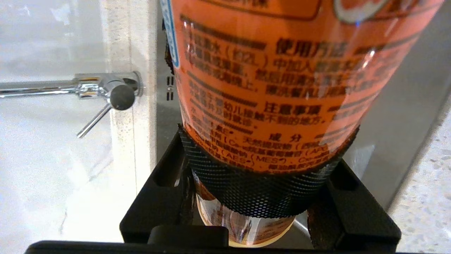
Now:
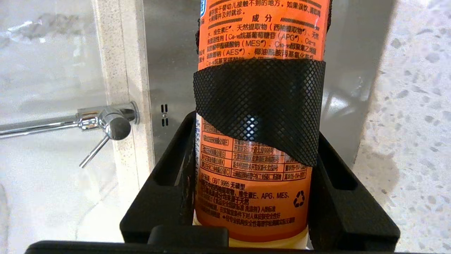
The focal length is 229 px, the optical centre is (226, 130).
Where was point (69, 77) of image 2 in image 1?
[65, 38]
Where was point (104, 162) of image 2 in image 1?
[99, 136]
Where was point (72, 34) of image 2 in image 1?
out of view
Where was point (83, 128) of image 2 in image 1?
[80, 96]
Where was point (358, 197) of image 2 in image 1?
on the gripper
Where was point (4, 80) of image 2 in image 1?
out of view
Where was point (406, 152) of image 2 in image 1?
out of view
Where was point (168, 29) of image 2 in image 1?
out of view
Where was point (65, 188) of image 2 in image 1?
[55, 162]
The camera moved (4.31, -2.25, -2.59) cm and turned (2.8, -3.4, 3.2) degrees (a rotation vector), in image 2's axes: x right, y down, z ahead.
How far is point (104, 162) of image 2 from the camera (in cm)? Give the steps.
In image 1: (99, 136)
Lens distortion: small
Without the rotation = (99, 136) rotated by (-2.8, 3.4, -3.2) degrees = (117, 153)
Shift in x = 117 - 104 = 13 px
Pixels from centre = 117 - 226 = -109 px
Depth = (focal length · move right - pixels from centre · move ahead) / shift = (229 · 4.31 - (-109) · (-2.59)) / 13 = (986.99 - 282.31) / 13 = 704.68 / 13 = 54.2 cm
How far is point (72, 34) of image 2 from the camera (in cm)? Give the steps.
In image 1: out of view, so can't triangulate
Estimated depth ≈ 42.6 cm
